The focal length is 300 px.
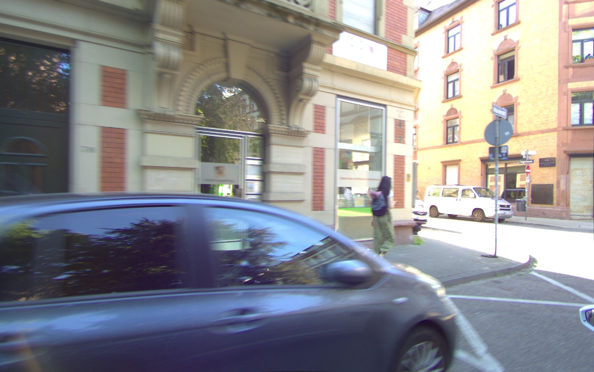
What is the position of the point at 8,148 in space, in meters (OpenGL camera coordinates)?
(-4.22, 0.55, -4.43)

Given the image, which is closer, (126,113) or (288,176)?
(126,113)

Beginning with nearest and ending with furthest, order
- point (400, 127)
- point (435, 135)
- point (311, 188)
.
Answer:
point (311, 188) → point (400, 127) → point (435, 135)

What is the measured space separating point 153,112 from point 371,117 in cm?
543

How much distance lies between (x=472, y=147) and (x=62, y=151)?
895 inches

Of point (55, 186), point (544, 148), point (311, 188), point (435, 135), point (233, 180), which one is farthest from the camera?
point (435, 135)

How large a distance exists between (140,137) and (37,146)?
1.38 meters

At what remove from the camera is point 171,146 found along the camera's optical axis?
520cm

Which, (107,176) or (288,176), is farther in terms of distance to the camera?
(288,176)

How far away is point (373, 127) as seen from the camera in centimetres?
806

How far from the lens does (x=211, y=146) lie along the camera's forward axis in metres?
10.5

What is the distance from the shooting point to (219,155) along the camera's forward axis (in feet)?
34.3

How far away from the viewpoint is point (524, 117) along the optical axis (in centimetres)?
1791

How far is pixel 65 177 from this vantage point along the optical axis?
470 cm

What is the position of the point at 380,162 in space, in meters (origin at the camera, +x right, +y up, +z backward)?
(2.10, 0.63, -7.86)

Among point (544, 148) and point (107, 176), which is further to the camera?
point (544, 148)

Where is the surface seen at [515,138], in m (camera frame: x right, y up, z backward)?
(13.04, 2.87, -18.35)

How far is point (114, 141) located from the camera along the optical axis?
4.85 m

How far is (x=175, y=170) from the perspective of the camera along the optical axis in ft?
17.2

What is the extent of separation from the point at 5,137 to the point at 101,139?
3.90 feet

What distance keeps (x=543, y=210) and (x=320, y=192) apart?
1675 cm

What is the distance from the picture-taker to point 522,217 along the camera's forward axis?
1658 centimetres

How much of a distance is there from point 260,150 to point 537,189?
18344 mm
